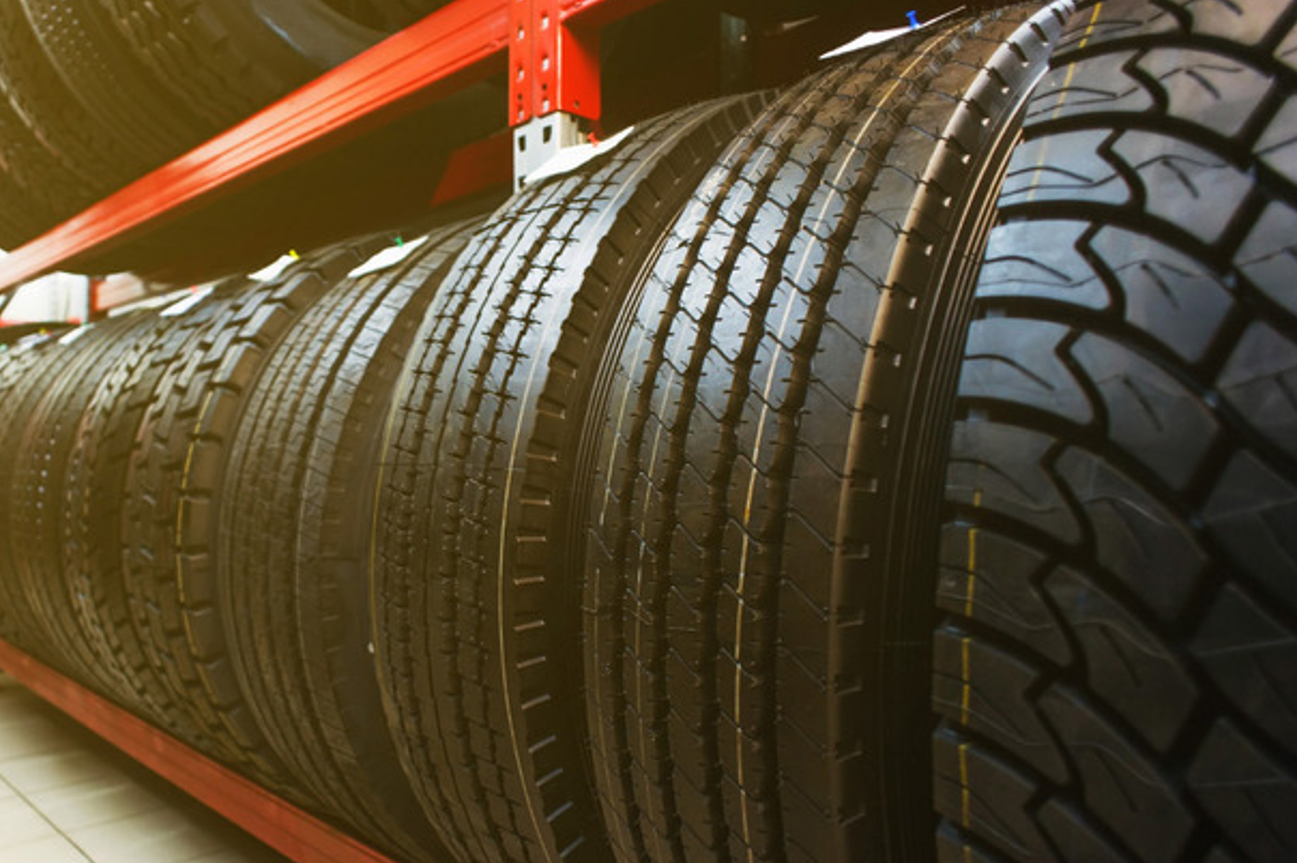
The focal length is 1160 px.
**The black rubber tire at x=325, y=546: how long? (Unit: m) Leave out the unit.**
0.83

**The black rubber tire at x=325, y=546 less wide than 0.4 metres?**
yep

